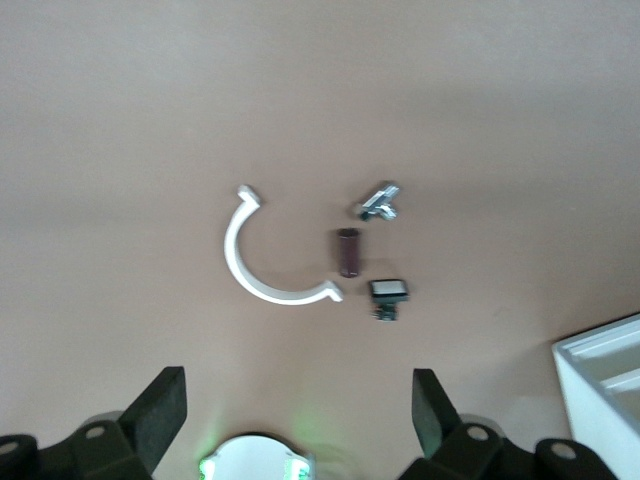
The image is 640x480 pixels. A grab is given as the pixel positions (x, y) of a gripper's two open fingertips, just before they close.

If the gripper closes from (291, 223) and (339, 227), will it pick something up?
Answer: No

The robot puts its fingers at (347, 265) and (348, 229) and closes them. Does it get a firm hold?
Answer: No

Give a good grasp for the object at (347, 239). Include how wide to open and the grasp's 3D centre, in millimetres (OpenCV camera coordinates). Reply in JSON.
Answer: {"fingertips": [[330, 251], [366, 250]], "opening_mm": 49, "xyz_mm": [34, 9, 523]}

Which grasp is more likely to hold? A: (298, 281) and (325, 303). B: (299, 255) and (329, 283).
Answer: A

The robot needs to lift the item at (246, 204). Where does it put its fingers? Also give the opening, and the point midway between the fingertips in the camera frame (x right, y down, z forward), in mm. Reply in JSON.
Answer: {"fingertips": [[232, 276], [250, 258]], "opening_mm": 38, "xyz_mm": [-112, 32, 530]}

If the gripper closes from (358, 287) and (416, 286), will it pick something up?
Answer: Yes

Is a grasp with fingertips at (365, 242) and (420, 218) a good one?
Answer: No

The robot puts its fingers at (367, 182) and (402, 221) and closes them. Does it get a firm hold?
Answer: Yes

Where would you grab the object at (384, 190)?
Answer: [[350, 215], [406, 187]]

